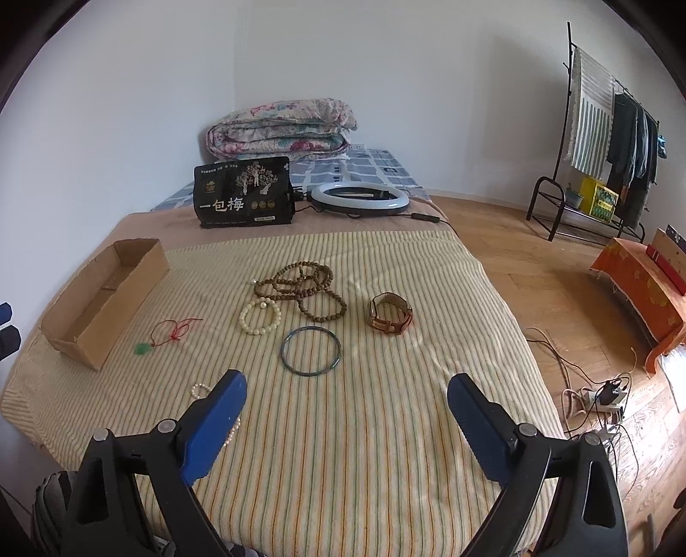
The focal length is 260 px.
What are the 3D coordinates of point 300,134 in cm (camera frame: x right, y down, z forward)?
(-21.5, -78.1, 107.7)

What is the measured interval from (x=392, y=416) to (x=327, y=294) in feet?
0.632

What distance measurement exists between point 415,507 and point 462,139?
1.952 meters

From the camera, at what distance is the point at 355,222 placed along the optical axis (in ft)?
1.834

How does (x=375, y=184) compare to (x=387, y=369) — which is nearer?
(x=387, y=369)

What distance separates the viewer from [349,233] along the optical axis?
1.658 feet

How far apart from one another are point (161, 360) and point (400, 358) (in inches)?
11.67

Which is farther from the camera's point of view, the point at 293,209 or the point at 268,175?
the point at 293,209

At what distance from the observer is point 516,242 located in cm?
127.1

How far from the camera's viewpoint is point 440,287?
387 millimetres

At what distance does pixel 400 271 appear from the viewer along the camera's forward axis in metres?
0.413

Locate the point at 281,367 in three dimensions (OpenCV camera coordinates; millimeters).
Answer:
(-71, 77, 280)

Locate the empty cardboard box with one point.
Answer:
(103,300)

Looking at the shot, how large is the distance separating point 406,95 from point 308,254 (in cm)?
153.7

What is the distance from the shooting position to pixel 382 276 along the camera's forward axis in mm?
403

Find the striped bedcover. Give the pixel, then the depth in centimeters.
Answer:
(386,429), 22.5 centimeters

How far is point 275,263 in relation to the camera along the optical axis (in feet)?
1.402

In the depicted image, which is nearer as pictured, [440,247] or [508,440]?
[508,440]

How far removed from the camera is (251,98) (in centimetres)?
126.5
